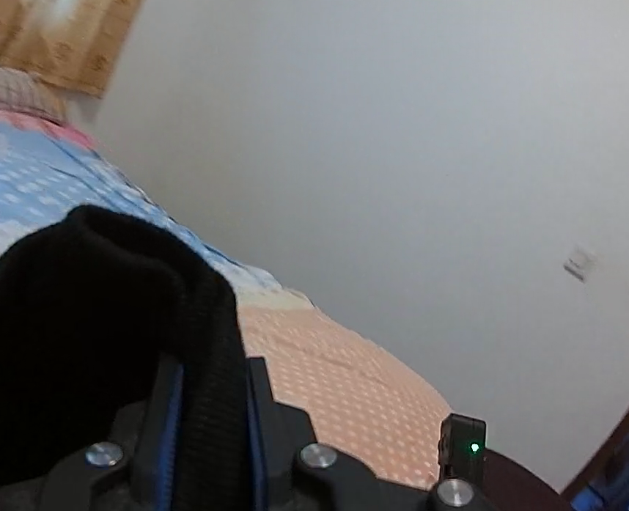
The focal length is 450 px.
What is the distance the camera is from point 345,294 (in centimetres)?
170.5

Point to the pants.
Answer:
(94,342)

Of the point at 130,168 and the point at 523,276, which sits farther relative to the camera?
the point at 130,168

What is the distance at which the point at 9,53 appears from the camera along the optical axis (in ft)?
4.321

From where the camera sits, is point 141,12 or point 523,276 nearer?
point 523,276

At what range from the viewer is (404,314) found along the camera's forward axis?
1598 mm

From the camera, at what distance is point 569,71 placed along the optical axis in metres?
1.339

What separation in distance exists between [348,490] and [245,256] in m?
1.873

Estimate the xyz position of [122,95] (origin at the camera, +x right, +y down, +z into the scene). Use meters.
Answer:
(-0.892, -0.780, 1.919)

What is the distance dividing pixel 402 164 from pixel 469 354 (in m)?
0.713

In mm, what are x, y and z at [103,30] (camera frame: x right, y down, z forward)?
(-879, -1009, 1641)

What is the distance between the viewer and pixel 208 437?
8.6cm

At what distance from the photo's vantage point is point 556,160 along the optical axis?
137.2cm

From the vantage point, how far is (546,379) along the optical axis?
136.2cm

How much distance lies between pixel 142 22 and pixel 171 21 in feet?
0.538

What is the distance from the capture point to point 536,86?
54.95 inches

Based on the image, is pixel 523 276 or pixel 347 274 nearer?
pixel 523 276

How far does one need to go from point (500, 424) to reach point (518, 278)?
0.499 m
